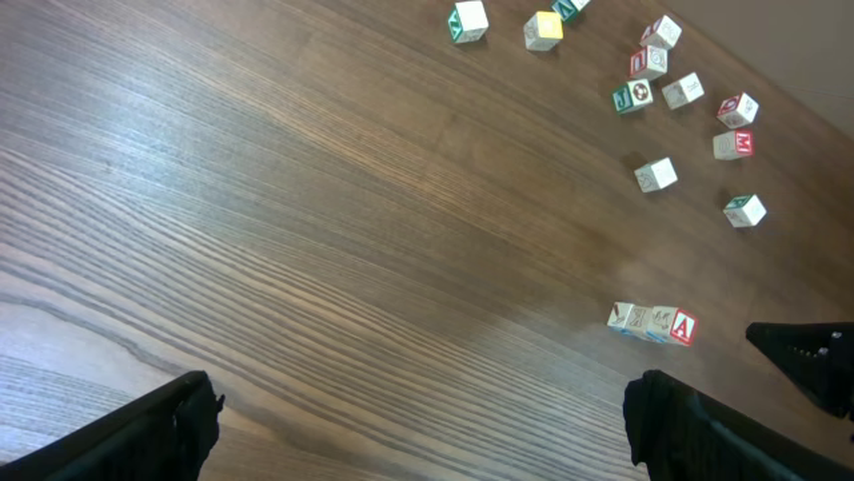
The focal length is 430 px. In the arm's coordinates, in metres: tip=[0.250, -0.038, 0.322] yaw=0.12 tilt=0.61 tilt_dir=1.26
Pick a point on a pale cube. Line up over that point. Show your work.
Pale cube: at (467, 20)
Where the gripper would land: (325, 306)
Gap right in the image: about 0.133 m
Gap up in the image: about 0.298 m
Image right, in the arm's axes = (cos(yaw), sin(yaw)) = (cos(0.12), sin(0.12)) = (0.993, 0.120)
Image up, in the arm's axes = (-sin(yaw), cos(yaw)) = (-0.120, 0.993)
Move = gap right * image right + gap up * image up = 0.133 * (0.993, 0.120) + 0.298 * (-0.120, 0.993) = (0.096, 0.312) m
New position = tip + move = (0.250, -0.038) + (0.096, 0.312) = (0.346, 0.274) m
Length of the move = sqrt(0.096^2 + 0.312^2) = 0.326 m
Lined up to begin with (within 0.02 m)? 0.326 >= 0.02, so no
